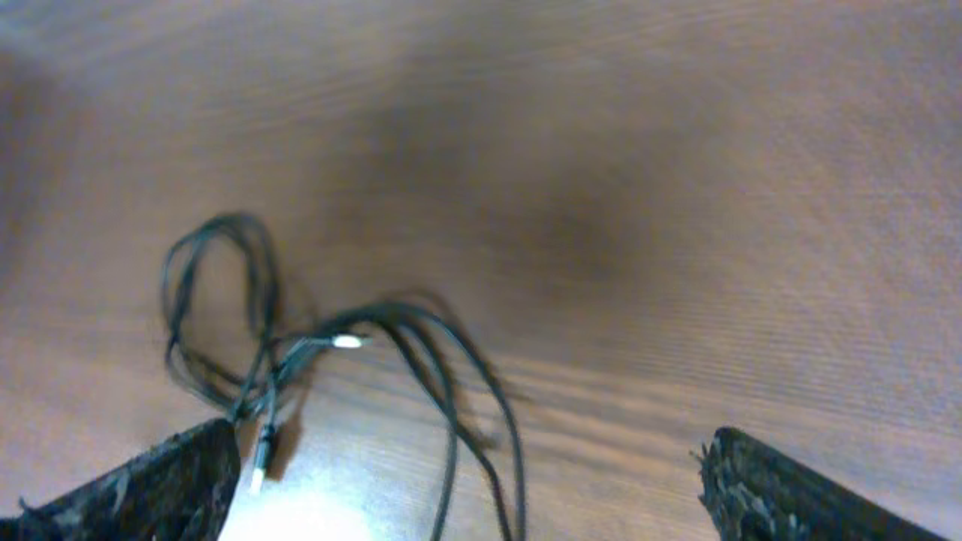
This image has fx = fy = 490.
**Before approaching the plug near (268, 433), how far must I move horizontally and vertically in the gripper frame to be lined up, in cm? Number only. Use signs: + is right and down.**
[-11.6, 12.3]

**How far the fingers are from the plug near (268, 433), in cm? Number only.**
21.6

